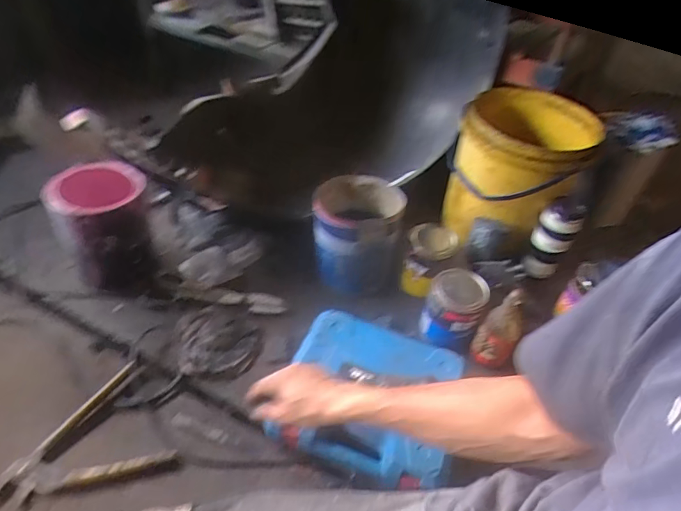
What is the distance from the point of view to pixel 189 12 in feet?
4.34

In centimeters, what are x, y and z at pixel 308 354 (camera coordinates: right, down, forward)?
(-5.2, 16.2, 73.2)

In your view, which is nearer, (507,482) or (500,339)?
(507,482)

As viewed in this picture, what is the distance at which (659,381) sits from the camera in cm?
24.2

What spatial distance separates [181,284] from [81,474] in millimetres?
364

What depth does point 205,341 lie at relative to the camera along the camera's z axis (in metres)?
0.80

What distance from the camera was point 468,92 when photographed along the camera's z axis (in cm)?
106.8

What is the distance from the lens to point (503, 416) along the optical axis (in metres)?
0.43

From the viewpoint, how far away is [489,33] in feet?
3.04

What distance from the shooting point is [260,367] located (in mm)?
790

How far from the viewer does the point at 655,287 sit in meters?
0.26

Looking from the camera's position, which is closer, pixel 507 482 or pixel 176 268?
pixel 507 482

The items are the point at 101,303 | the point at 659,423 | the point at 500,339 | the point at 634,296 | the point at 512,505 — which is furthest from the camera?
the point at 101,303

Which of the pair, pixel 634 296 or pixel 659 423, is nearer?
pixel 659 423

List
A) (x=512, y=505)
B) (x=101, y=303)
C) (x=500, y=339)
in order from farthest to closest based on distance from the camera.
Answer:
(x=101, y=303), (x=500, y=339), (x=512, y=505)

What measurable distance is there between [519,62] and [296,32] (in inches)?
22.82

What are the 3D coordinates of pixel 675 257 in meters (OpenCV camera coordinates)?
(0.186, 0.001, 0.249)

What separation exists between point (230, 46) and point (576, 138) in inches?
33.74

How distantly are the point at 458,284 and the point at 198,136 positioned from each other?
26.31 inches

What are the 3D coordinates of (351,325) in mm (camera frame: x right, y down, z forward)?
(20, 123, 790)

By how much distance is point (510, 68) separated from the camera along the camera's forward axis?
3.093 feet

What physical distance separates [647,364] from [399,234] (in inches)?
23.89

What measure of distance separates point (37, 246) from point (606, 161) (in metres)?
1.24
